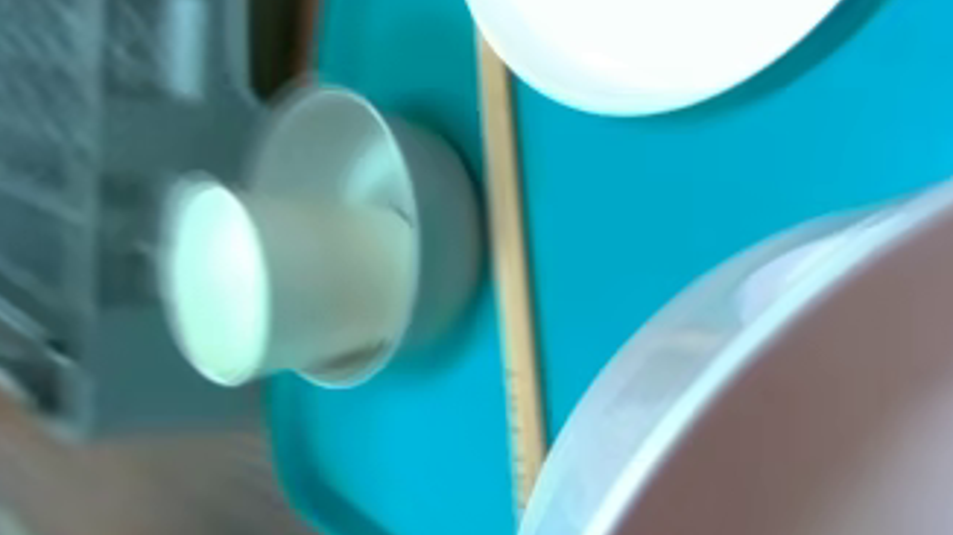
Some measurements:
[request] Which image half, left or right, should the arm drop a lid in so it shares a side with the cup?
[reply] Left
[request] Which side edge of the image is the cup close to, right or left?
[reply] Left
